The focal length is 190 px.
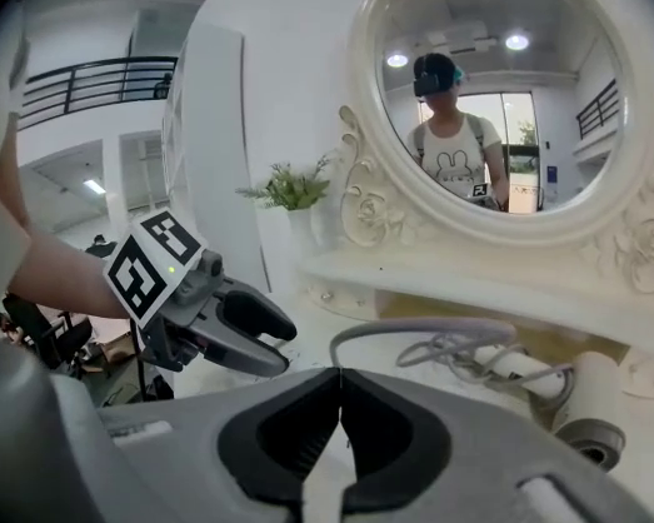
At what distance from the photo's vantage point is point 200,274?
0.175 meters

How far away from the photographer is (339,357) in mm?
247

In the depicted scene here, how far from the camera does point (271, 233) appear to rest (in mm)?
753

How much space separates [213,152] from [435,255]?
85.0 centimetres

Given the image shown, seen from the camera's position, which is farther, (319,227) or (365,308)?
(319,227)

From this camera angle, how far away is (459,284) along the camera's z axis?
9.06 inches

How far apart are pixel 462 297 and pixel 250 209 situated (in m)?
0.827

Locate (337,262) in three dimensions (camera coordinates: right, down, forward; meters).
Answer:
(0.020, 0.001, 0.386)

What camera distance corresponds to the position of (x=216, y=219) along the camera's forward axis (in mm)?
698

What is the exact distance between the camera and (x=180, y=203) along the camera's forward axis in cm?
113.3

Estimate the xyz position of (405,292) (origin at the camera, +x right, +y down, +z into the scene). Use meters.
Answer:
(0.109, 0.042, 0.244)

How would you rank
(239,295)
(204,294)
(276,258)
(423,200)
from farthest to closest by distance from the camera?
1. (276,258)
2. (423,200)
3. (239,295)
4. (204,294)

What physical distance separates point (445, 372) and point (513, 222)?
24.0 cm

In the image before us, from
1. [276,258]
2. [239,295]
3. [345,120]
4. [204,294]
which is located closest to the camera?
[204,294]

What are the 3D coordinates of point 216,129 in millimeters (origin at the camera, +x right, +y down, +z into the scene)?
(-454, -540, 637)

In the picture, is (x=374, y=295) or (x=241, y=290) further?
(x=374, y=295)

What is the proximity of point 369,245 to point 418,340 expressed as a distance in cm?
22.3

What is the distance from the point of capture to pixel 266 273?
87.9 centimetres

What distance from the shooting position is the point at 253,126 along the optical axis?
0.654m

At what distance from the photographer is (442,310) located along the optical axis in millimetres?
301

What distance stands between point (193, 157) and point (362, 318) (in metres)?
0.808

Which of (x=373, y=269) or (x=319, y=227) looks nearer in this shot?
(x=373, y=269)

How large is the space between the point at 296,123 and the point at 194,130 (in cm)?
44.9
